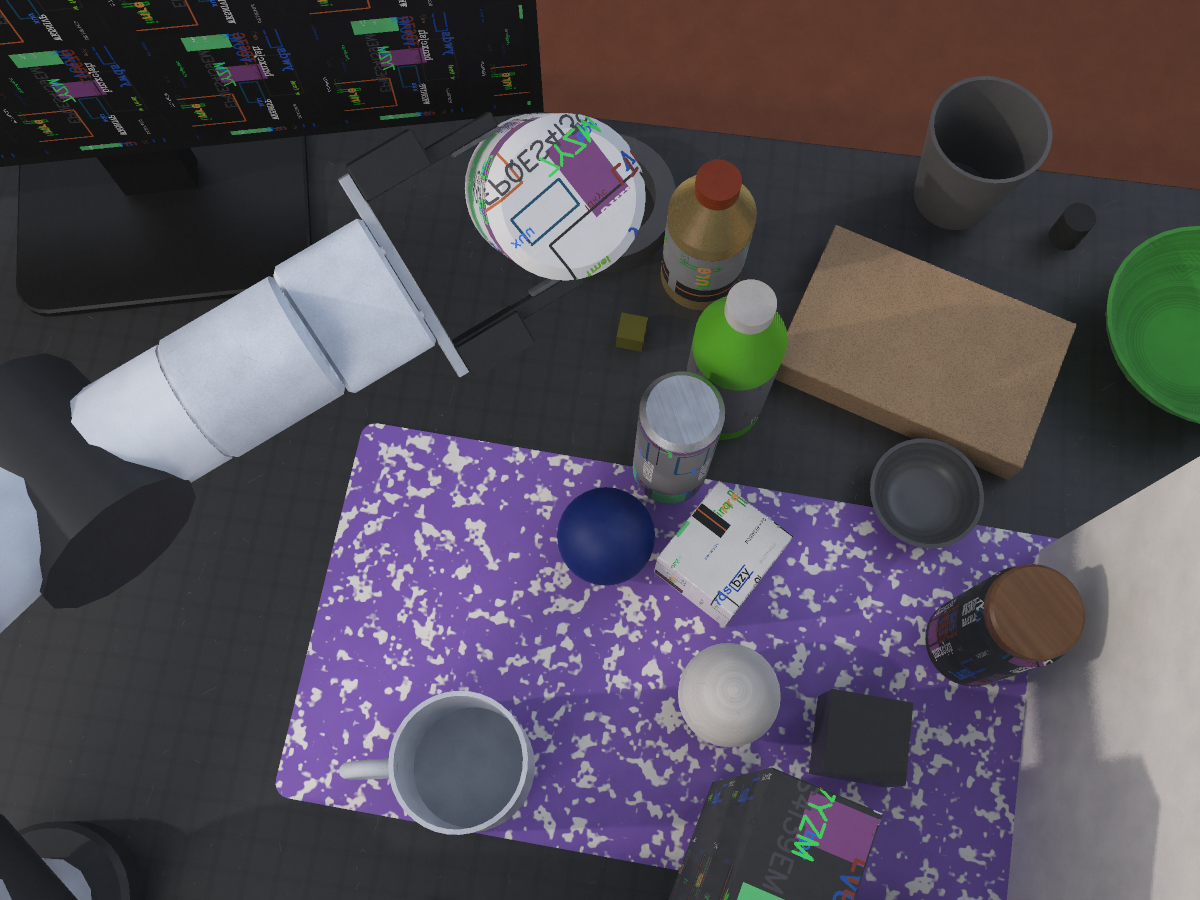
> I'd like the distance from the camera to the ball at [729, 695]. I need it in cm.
around 74.3 centimeters
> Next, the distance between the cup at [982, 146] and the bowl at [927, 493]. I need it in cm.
around 27.4 centimeters
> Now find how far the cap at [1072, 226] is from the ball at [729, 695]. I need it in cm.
around 44.0 centimeters
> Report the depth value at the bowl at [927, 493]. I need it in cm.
around 84.6 centimeters
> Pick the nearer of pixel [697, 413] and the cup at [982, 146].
pixel [697, 413]
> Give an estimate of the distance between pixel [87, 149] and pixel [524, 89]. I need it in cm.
around 30.7 centimeters
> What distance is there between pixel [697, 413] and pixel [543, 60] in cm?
around 143.6 centimeters
